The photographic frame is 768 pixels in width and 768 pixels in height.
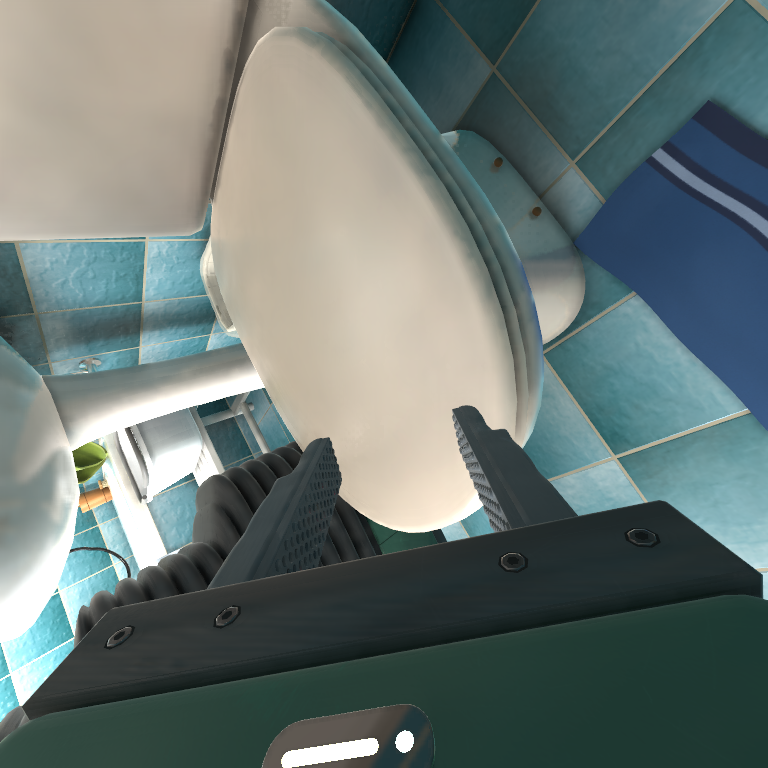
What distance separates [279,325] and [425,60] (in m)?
0.573

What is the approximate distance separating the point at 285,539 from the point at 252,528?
0.014 meters

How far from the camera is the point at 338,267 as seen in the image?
1.049ft

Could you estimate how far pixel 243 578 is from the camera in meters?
0.092

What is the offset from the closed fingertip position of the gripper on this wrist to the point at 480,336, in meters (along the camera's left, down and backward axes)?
(-0.057, -0.061, -0.059)

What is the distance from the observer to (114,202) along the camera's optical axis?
45.4 cm

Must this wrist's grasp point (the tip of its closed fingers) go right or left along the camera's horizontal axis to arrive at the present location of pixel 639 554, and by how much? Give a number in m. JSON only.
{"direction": "right", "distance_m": 0.033}

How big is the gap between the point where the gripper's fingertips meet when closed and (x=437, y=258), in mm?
135

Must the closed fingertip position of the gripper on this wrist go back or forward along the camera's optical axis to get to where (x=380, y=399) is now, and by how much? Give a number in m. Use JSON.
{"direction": "forward", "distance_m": 0.144}

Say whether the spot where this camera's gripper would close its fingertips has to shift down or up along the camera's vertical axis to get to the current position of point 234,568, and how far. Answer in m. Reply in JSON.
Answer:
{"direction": "down", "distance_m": 0.018}

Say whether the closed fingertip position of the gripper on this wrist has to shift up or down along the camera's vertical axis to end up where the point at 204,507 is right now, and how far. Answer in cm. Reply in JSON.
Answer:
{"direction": "down", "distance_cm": 14.7}

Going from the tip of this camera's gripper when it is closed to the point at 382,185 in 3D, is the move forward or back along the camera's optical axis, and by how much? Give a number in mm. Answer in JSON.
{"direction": "forward", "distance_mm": 82}

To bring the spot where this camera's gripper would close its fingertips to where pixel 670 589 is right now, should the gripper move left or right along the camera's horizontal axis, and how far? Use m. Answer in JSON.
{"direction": "right", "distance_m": 0.033}

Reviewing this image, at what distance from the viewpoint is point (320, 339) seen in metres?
0.367

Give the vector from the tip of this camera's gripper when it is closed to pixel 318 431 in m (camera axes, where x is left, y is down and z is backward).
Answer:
(0.079, 0.023, -0.235)

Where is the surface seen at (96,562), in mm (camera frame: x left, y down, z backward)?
(1310, 813, -1706)

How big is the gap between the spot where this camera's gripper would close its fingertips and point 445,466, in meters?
0.125

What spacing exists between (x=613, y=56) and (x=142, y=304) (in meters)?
1.006

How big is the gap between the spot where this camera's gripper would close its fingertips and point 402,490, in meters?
0.172

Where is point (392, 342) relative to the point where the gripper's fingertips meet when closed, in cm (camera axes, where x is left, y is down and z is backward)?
(-0.1, -6.3, -11.5)
